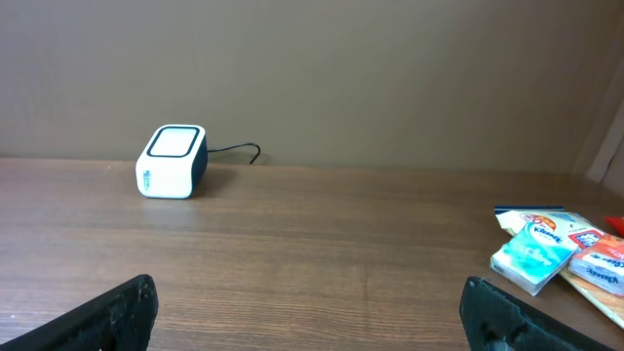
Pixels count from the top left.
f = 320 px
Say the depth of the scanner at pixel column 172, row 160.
0.493 meters
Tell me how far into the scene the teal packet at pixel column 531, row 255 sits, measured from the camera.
0.348 meters
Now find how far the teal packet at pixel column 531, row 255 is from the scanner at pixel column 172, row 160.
0.497 meters
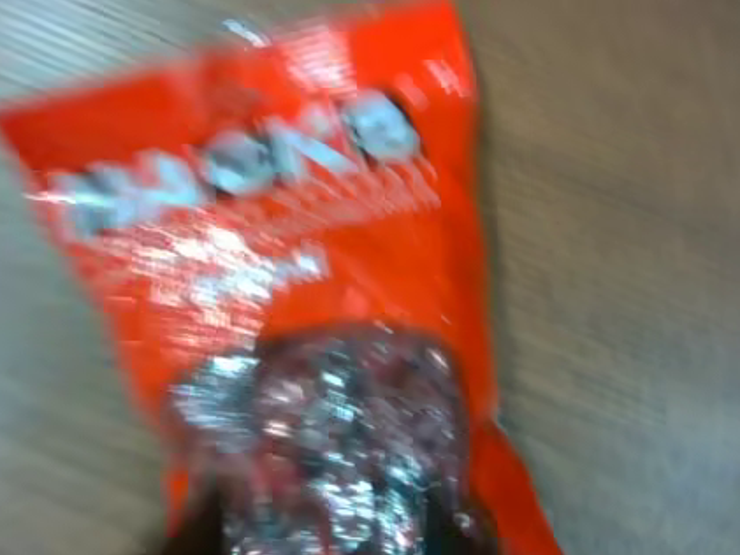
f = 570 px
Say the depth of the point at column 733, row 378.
0.164 meters
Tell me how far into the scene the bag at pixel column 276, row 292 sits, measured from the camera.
0.121 meters
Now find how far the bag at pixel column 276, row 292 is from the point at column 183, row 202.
0.029 meters
